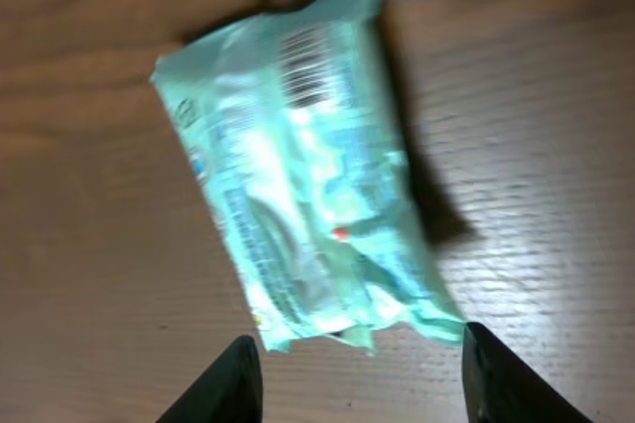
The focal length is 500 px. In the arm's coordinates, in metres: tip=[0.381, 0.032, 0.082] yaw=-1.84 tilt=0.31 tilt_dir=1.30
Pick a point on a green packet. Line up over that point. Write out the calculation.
Green packet: pixel (275, 90)
Where the gripper would land: (419, 206)
Gap right in the image ≈ -0.042 m
Gap up in the image ≈ 0.037 m
Image right, in the arm's axes = (cos(yaw), sin(yaw)) = (cos(-1.84), sin(-1.84)) = (-0.266, -0.964)
Image up, in the arm's axes = (-sin(yaw), cos(yaw)) = (0.964, -0.266)
Move = gap right × image right + gap up × image up = -0.042 × (-0.266, -0.964) + 0.037 × (0.964, -0.266) = (0.047, 0.031) m
Goal = tip + move = (0.381, 0.032) + (0.047, 0.031) = (0.428, 0.063) m
Length of the move = √(0.047² + 0.031²) = 0.056 m
Lined up to begin with (within 0.02 m)? 0.056 ≥ 0.02, so no
